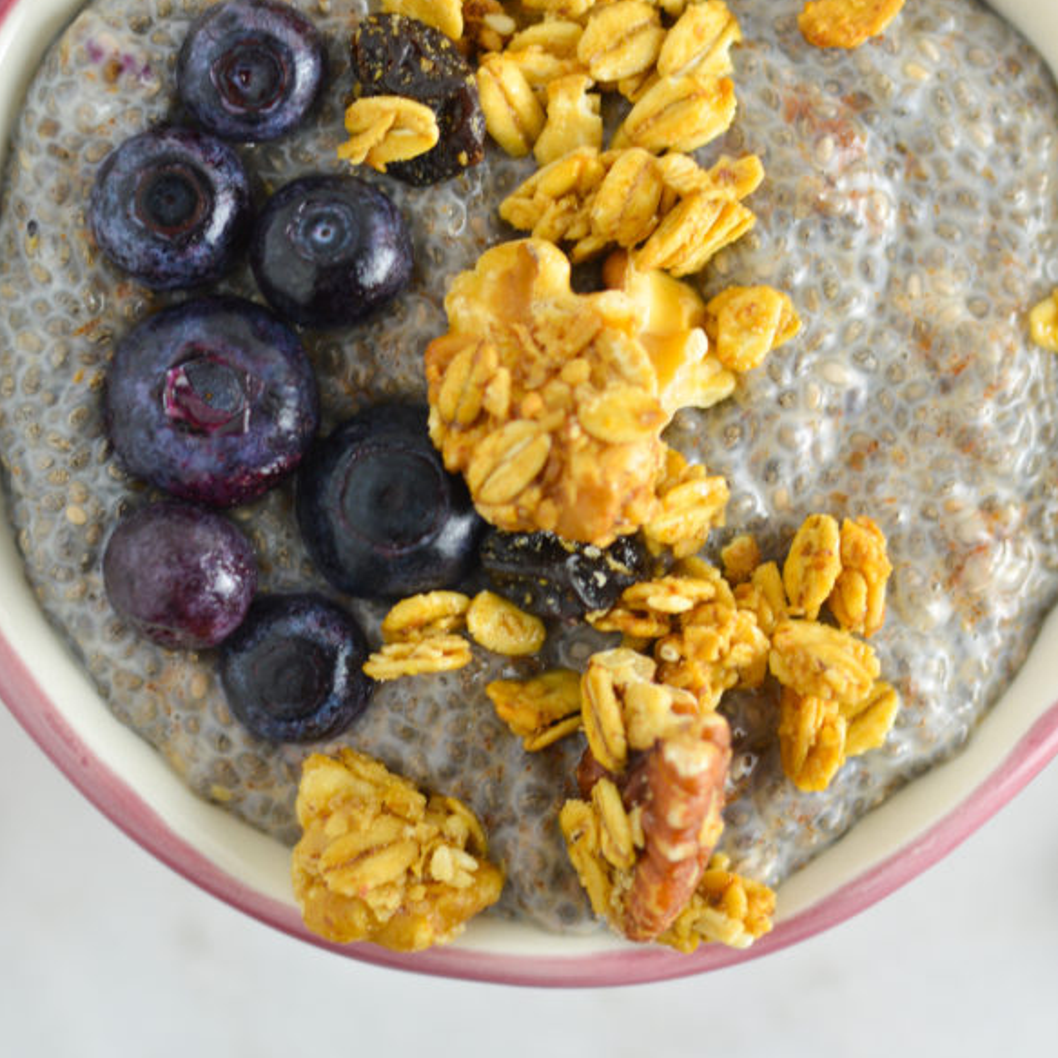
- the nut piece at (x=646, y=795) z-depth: 188mm.
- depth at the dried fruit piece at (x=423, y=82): 201mm.
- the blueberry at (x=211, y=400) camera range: 195mm.
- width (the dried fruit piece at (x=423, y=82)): 10mm.
